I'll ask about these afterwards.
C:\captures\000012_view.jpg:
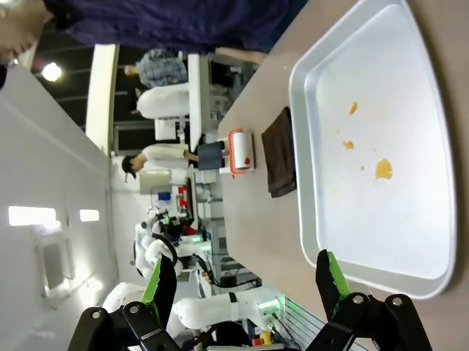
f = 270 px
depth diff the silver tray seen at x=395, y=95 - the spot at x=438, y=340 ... 7.6cm
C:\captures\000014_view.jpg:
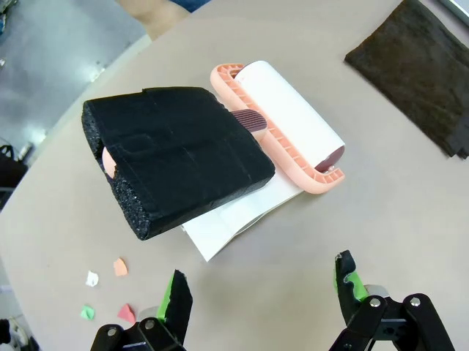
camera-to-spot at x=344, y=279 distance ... 10.1cm
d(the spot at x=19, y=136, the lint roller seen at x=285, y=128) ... 145.5cm
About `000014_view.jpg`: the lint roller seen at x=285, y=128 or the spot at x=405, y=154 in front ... the lint roller seen at x=285, y=128
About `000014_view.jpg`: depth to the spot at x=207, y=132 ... 14.4cm
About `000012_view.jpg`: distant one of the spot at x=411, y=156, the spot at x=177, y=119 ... the spot at x=177, y=119
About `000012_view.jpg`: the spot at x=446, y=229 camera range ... 20.8cm
